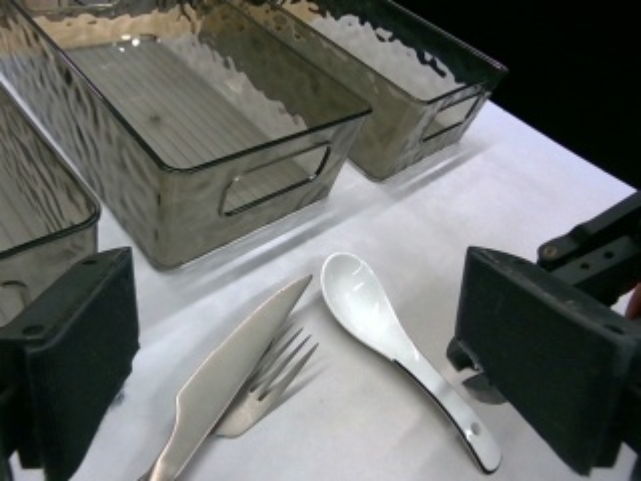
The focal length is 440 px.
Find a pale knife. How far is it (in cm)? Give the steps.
Pixel: (209, 389)
Edges: (204, 363), (238, 387)
Apparent size = sqrt((238 - 204)^2 + (387 - 363)^2) = 42 px
Actual size: about 1.9 cm
Distance from the camera = focal length * actual size / apparent size = 440 * 1.9 / 42 = 19.9 cm
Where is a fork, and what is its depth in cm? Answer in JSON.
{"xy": [259, 393], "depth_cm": 21.4}
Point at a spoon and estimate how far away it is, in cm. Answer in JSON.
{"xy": [353, 293], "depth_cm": 25.5}
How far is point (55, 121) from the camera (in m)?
0.281
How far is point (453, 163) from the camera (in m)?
0.408
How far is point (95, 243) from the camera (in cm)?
17.4
